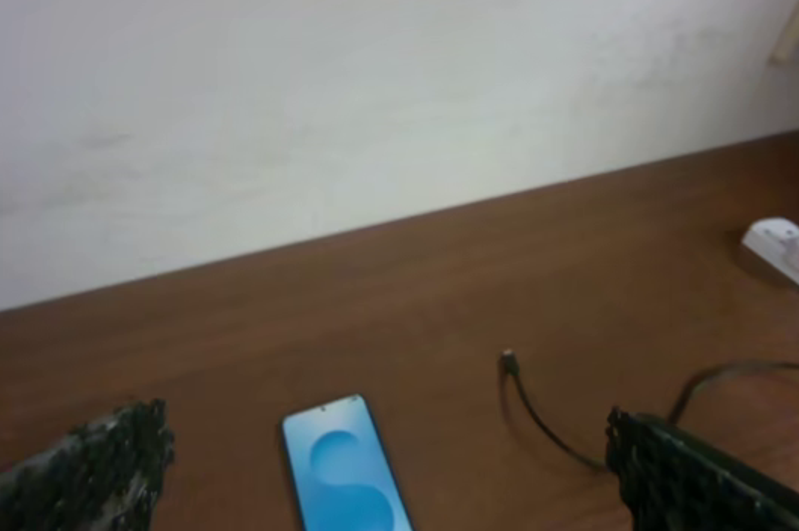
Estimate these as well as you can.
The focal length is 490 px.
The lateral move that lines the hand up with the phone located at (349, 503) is 3.8 cm to the left.
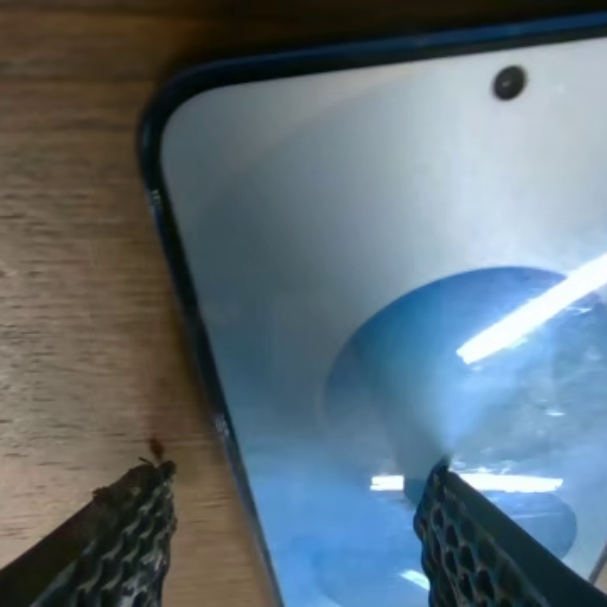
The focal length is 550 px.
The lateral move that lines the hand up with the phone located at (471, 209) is 2.0 cm to the right.
